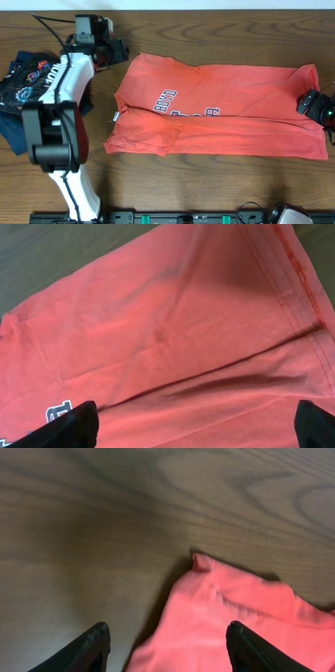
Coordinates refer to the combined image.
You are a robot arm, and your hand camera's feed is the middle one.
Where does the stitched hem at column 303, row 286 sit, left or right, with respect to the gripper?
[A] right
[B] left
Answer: A
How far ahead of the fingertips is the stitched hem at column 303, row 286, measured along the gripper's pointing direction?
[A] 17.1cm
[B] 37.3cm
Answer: A
